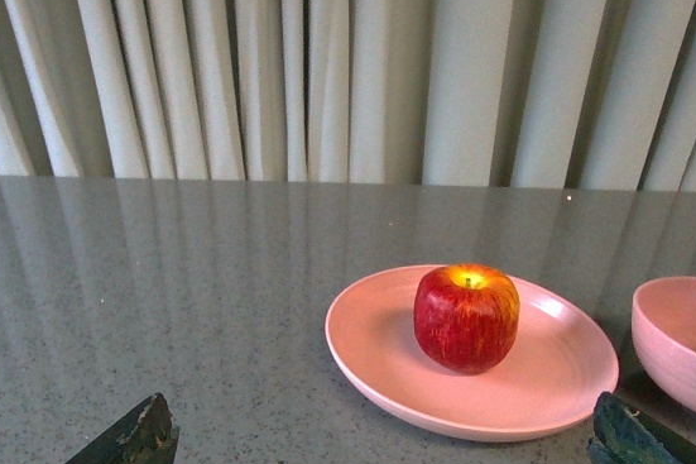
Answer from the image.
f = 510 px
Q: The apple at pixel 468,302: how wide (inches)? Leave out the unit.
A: 2.6
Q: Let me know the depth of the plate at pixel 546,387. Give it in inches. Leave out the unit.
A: 13.1
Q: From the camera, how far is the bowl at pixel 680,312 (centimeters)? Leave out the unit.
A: 36.7
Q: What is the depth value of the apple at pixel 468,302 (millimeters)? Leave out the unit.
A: 311
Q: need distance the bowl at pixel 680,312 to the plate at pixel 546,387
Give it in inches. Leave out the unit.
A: 5.1
